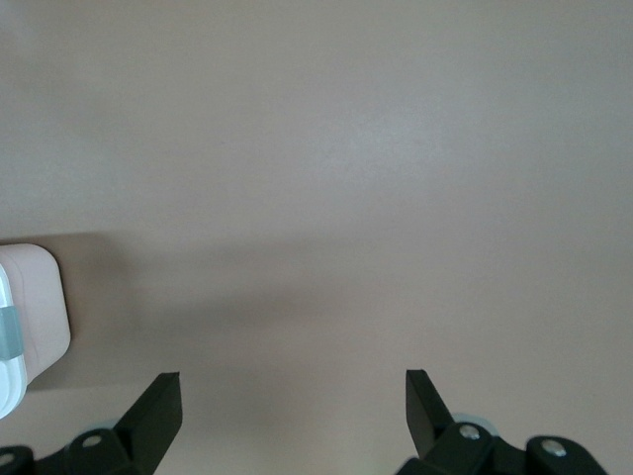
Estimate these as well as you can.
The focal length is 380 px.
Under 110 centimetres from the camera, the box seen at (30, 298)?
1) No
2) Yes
2
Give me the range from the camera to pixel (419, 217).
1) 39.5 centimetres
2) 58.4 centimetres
2
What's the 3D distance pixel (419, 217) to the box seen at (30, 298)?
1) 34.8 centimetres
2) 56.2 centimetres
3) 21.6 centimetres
2
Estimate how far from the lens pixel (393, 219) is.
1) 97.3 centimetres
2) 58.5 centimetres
2
